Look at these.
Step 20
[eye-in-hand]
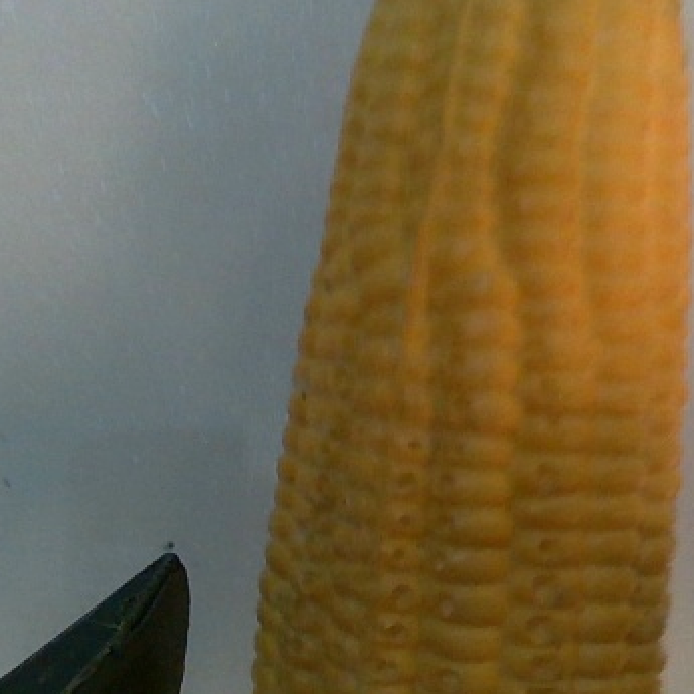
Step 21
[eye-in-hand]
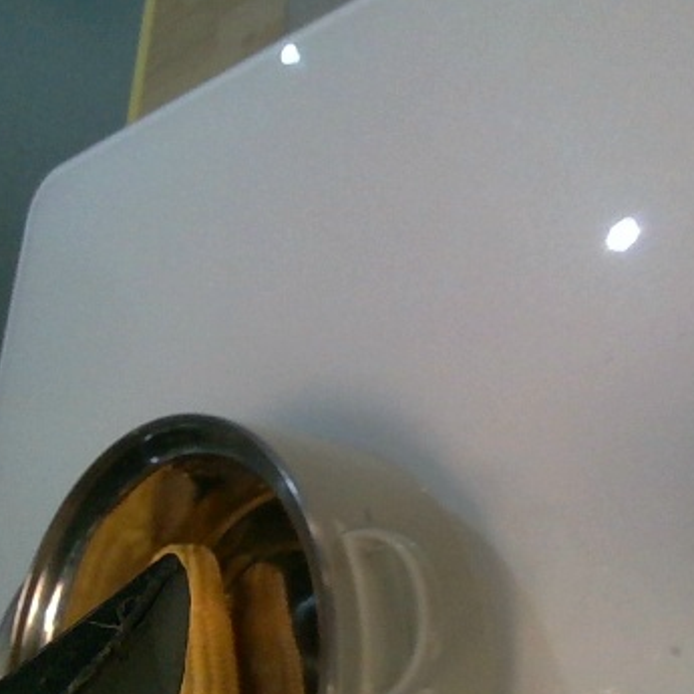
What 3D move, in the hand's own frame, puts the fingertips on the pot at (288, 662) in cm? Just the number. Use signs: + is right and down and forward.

[-9.4, +25.5, +22.0]

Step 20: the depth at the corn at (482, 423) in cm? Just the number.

7.6

